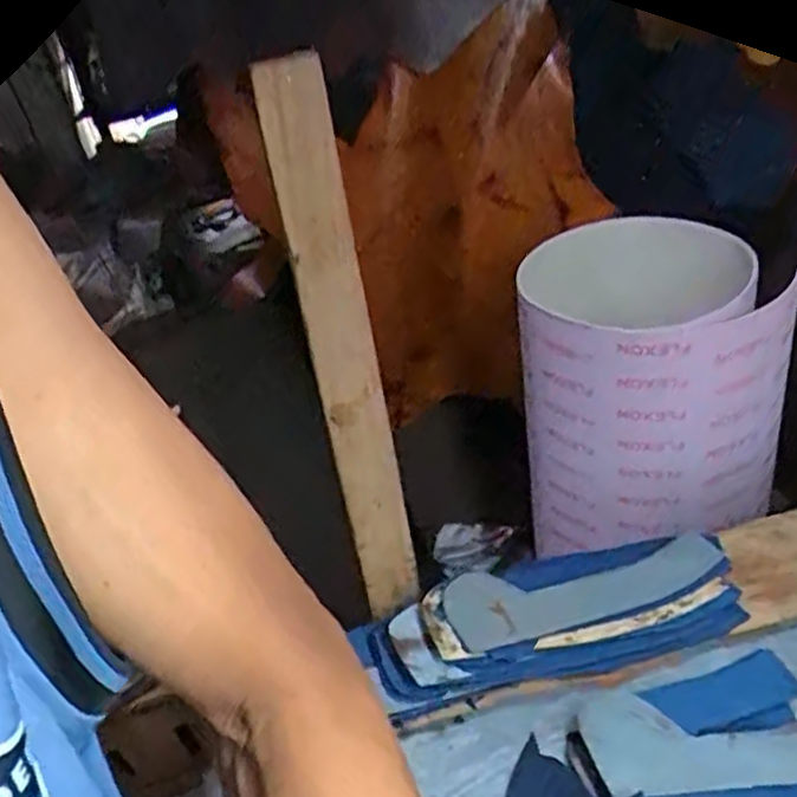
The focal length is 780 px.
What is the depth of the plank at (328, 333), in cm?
46.5
